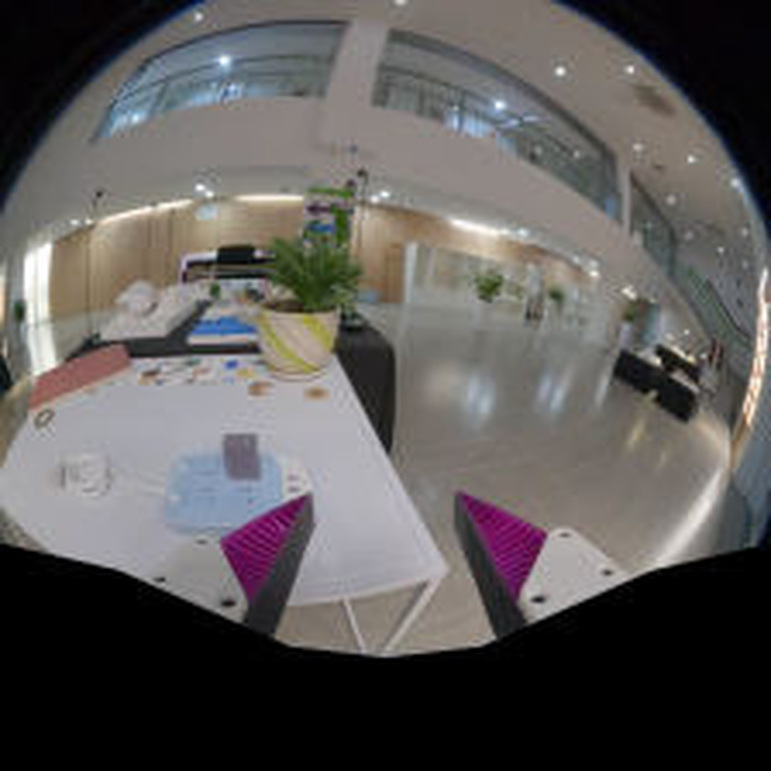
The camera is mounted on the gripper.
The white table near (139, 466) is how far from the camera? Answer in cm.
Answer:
29.5
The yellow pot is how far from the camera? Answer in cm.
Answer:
52.9
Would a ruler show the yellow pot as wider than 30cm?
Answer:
no
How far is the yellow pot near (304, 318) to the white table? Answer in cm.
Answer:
38.3
